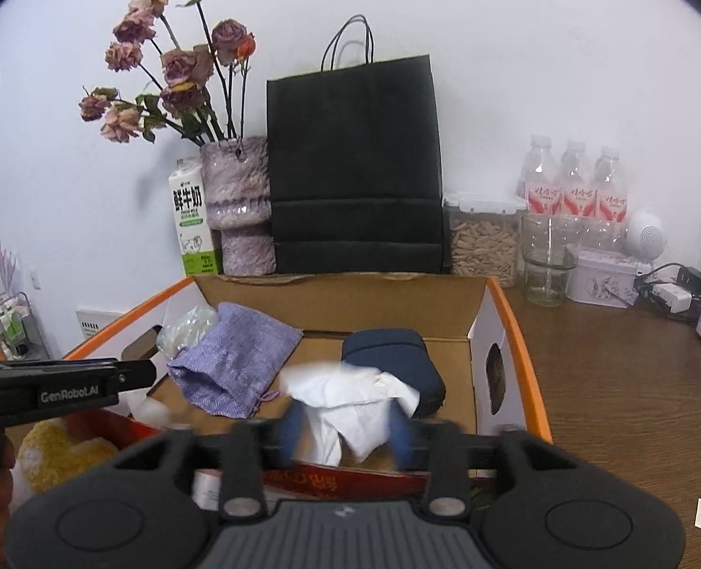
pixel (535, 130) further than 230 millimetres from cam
Yes
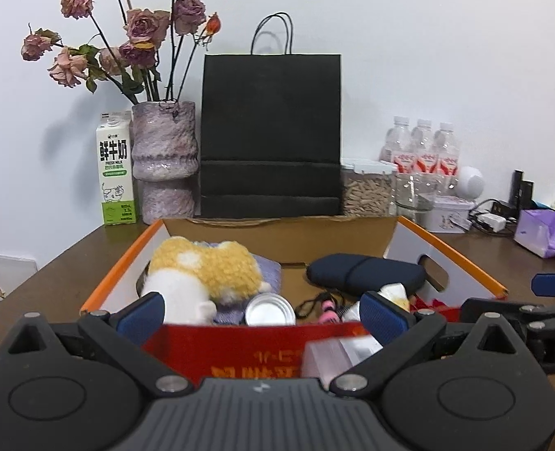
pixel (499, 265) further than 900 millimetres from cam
No
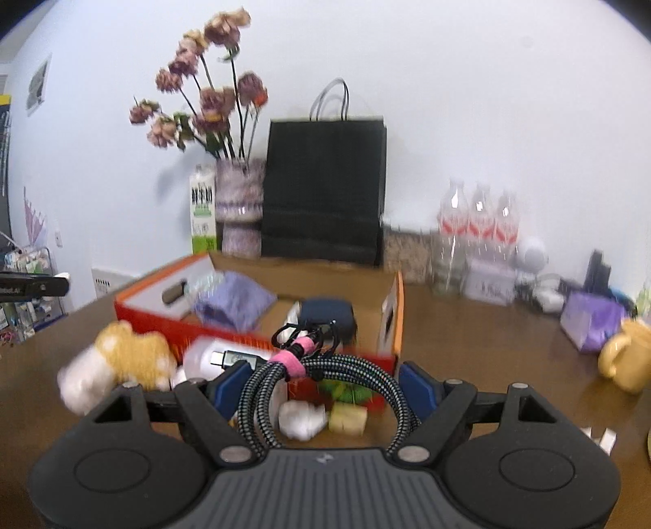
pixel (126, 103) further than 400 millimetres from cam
Yes
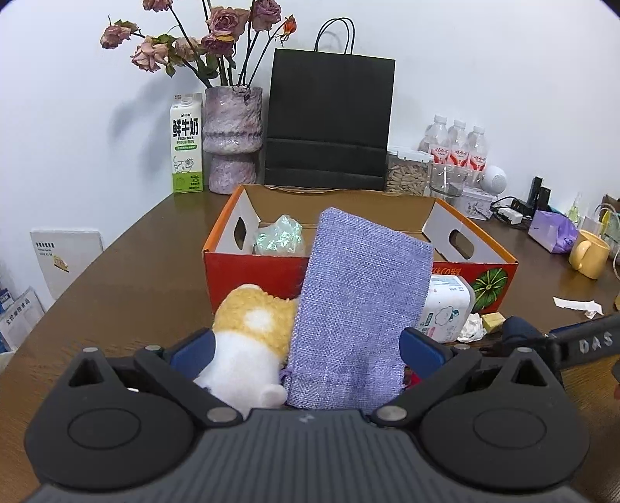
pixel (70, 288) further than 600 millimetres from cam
No
